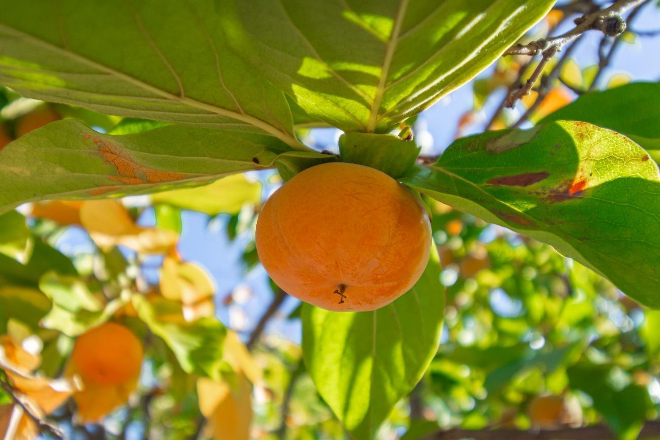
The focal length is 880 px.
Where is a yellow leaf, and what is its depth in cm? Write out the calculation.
Position in the image: (123, 229)
Edge pixels: (80, 212), (172, 247)
Size in the image = sqrt((172 - 80)**2 + (247 - 212)**2) = 98 px
True size ~ 6.3 cm
Distance from the camera = focal length * true size / size in the image = 880 * 6.3 / 98 = 56.6 cm
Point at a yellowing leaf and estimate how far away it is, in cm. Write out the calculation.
Position in the image: (215, 195)
Edge pixels: (153, 201), (260, 191)
Size in the image = sqrt((260 - 153)**2 + (201 - 191)**2) = 107 px
True size ~ 7.1 cm
Distance from the camera = focal length * true size / size in the image = 880 * 7.1 / 107 = 58.4 cm
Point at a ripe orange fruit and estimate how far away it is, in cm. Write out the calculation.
Position in the image: (344, 237)
Edge pixels: (256, 229), (429, 246)
Size in the image = sqrt((429 - 256)**2 + (246 - 229)**2) = 174 px
True size ~ 6.7 cm
Distance from the camera = focal length * true size / size in the image = 880 * 6.7 / 174 = 33.9 cm
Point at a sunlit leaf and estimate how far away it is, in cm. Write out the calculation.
Position in the image: (373, 354)
Edge pixels: (327, 403), (439, 264)
Size in the image = sqrt((439 - 327)**2 + (403 - 264)**2) = 179 px
True size ~ 8.9 cm
Distance from the camera = focal length * true size / size in the image = 880 * 8.9 / 179 = 43.8 cm
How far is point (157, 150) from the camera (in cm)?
35.5
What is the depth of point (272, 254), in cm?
35.1
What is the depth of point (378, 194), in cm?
33.9
